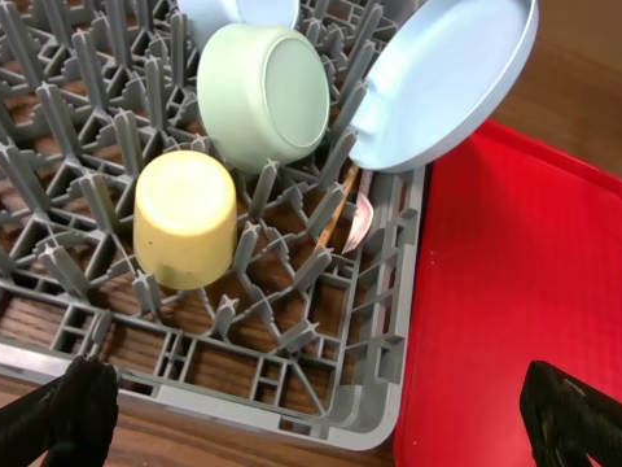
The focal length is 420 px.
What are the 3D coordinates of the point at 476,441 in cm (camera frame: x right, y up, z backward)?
(14.1, -17.7, -35.2)

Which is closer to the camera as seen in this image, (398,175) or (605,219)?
(398,175)

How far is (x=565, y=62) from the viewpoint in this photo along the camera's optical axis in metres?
0.61

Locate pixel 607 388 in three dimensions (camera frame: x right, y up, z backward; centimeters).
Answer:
(29.4, -15.4, -40.7)

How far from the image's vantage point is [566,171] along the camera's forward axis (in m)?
0.51

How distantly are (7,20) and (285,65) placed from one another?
201mm

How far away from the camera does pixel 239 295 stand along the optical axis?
0.34 m

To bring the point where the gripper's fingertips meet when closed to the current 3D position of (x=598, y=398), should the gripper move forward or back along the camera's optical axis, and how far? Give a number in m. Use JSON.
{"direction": "back", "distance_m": 0.024}

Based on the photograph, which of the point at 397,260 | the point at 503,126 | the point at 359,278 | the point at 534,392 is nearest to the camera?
the point at 534,392

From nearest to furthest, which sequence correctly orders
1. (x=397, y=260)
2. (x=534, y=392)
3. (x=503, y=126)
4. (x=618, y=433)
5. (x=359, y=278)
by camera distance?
(x=618, y=433), (x=534, y=392), (x=397, y=260), (x=359, y=278), (x=503, y=126)

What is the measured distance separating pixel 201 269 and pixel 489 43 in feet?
0.88

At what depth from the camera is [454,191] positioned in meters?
0.45

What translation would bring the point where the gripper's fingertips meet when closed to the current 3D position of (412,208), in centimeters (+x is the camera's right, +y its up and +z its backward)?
(7.4, 5.3, -21.2)

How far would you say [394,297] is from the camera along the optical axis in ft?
0.92

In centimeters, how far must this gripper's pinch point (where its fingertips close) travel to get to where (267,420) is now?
14.9

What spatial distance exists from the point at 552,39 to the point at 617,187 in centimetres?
25.6

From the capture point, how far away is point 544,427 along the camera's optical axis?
8.5 cm

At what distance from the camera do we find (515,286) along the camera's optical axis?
0.42 m

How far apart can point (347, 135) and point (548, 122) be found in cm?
36.6

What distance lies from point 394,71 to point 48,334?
36.7 centimetres

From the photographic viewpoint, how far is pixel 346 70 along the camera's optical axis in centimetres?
45.7

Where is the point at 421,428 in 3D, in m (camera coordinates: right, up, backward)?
(0.092, -0.162, -0.344)

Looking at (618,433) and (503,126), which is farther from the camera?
(503,126)

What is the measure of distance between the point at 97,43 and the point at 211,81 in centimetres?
17.0

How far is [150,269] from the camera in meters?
0.28

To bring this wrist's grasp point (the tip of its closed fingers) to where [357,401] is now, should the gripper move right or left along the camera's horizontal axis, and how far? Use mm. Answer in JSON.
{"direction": "right", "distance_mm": 30}

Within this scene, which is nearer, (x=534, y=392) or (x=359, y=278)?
(x=534, y=392)
